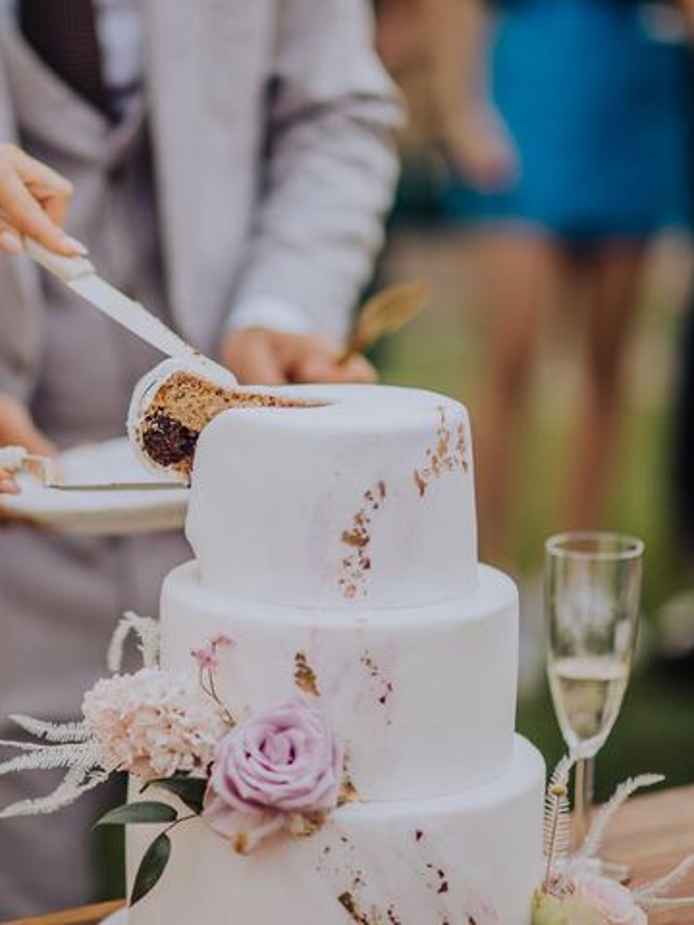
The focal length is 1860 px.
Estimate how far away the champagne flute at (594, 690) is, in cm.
173.5
